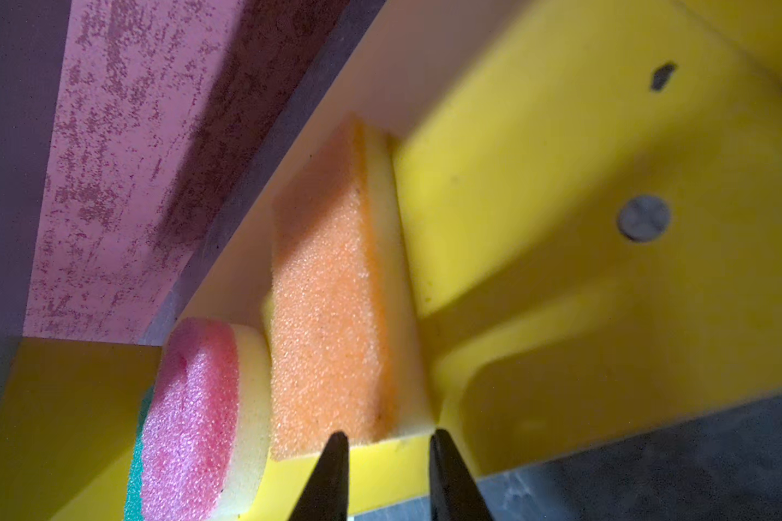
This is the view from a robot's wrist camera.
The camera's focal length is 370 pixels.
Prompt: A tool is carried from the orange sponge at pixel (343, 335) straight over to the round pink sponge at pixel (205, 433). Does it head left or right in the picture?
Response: left

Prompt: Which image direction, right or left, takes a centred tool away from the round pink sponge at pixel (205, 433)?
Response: right

